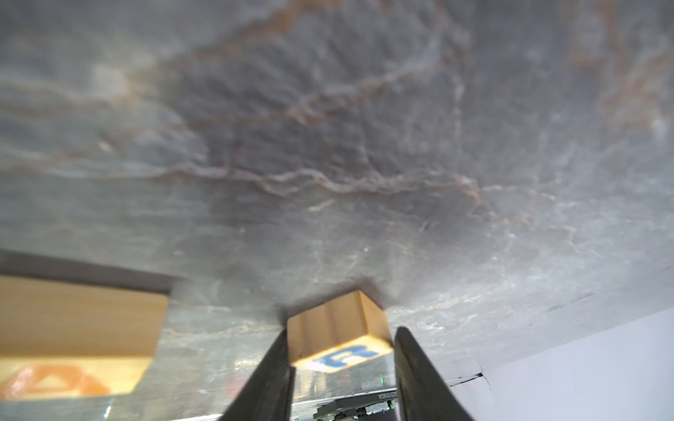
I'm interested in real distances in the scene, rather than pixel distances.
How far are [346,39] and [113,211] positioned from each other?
46 mm

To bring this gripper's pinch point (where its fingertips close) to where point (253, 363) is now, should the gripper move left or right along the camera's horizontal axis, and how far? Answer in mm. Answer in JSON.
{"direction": "left", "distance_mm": 44}

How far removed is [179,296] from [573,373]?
632mm

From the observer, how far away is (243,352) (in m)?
0.105

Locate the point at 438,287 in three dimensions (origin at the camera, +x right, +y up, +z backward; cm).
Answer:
(4.0, -3.0, -9.5)

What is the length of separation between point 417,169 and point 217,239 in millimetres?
44

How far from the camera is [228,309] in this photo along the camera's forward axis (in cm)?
7.3

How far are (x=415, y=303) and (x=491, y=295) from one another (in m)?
0.045

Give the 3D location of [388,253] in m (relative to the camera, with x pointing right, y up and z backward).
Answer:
(0.014, -0.012, -0.068)

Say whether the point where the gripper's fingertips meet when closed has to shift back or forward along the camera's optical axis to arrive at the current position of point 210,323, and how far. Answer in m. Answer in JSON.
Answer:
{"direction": "back", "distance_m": 0.018}

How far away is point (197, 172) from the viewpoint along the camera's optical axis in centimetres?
3.9

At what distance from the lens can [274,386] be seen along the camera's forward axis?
6.8 centimetres

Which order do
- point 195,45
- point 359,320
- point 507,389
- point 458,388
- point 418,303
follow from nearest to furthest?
point 195,45
point 359,320
point 418,303
point 507,389
point 458,388

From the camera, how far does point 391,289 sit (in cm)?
8.8

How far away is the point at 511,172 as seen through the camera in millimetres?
54

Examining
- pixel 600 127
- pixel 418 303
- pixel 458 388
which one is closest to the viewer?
pixel 600 127

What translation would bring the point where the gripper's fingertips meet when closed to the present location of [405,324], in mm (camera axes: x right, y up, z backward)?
(34, -7, -28)

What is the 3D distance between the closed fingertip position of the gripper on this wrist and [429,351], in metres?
0.129

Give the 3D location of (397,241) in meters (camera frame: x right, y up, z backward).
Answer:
(0.016, -0.009, -0.065)

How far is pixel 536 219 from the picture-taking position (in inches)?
2.83

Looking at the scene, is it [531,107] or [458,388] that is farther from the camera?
[458,388]

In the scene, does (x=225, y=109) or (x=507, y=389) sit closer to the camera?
(x=225, y=109)

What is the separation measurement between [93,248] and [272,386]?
54 millimetres

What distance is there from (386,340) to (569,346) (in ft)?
1.808

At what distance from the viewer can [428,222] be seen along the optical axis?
0.203ft

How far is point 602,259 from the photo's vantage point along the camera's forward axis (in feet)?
0.367
